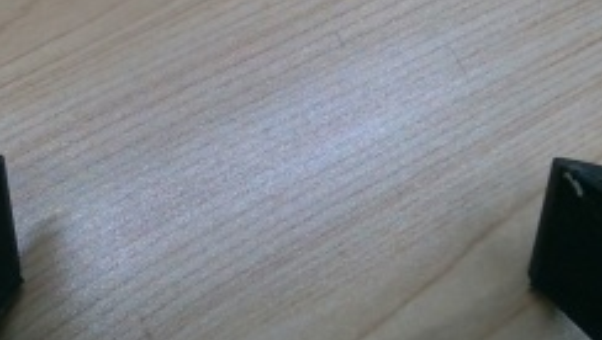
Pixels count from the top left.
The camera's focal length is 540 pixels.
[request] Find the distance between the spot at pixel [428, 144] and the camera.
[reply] Close to 11.3 centimeters.
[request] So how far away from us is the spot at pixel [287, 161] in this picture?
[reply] The depth is 10.7 centimeters.
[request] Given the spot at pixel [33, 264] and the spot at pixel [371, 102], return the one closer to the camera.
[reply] The spot at pixel [33, 264] is the nearer one.
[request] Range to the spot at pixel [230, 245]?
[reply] It's about 9.8 centimeters away.
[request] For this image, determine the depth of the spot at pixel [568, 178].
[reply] Roughly 8.4 centimeters from the viewpoint.
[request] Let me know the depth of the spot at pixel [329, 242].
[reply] It's roughly 10.1 centimeters from the lens.
